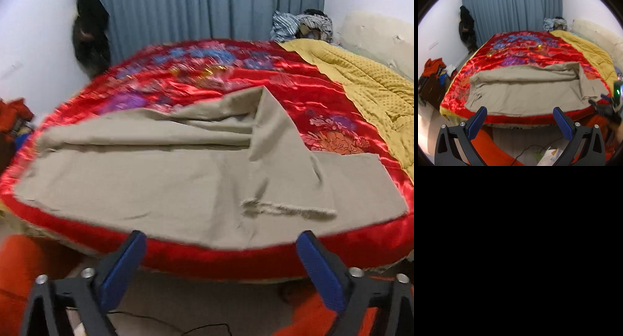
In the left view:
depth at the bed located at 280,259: 208 mm
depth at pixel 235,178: 287 mm
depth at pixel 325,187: 230 mm
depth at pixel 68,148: 384 mm
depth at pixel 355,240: 191 mm
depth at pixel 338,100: 486 mm
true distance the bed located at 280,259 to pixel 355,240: 118 mm
